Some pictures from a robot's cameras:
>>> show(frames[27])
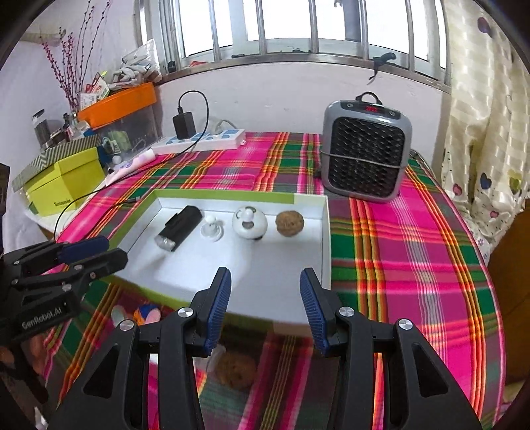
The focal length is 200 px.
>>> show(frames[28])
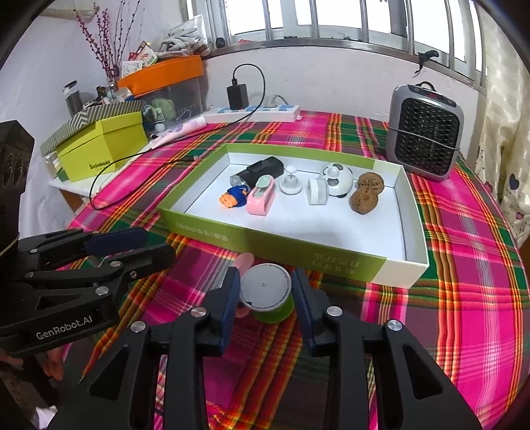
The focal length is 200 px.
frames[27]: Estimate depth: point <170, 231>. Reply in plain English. Point <170, 231> is at a depth of 8.6 inches.
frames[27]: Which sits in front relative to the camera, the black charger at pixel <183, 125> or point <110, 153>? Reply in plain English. The nearer to the camera, of the black charger at pixel <183, 125> and point <110, 153>, is the black charger at pixel <183, 125>.
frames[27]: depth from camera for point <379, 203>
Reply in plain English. Along the camera's viewing axis, point <379, 203> is 10.0 inches out.
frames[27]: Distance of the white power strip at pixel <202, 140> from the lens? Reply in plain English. The image puts the white power strip at pixel <202, 140> at a depth of 17.0 inches.
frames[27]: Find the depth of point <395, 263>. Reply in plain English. Point <395, 263> lies at roughly 7.2 inches from the camera.
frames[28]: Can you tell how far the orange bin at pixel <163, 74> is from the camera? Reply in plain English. In camera coordinates, the orange bin at pixel <163, 74> has a depth of 15.3 inches.
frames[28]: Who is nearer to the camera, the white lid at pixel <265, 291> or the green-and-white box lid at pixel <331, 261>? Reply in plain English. Comparing the white lid at pixel <265, 291> and the green-and-white box lid at pixel <331, 261>, the smaller distance from the camera belongs to the white lid.
